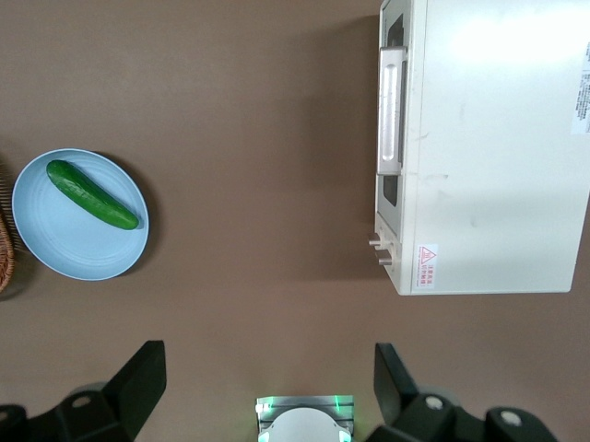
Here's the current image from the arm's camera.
The actual distance between pixel [534, 17] and pixel [123, 101] is close to 0.55 metres.
The real-world distance between pixel [183, 57] and pixel [288, 420] is approximately 0.68 metres.
Depth comparison of pixel [123, 101] and pixel [534, 17]: the farther is pixel [123, 101].
The range from the camera to pixel [183, 57] is 0.54 metres.
Pixel [442, 350] is at a depth of 0.68 metres.
The additional distance from the camera to pixel [288, 420], beyond pixel [490, 26], is 0.35 metres.
Along the camera's viewing axis, pixel [159, 35] is 0.53 metres out.
The segment joining pixel [490, 26] and pixel [159, 35] has a length of 0.45 metres.
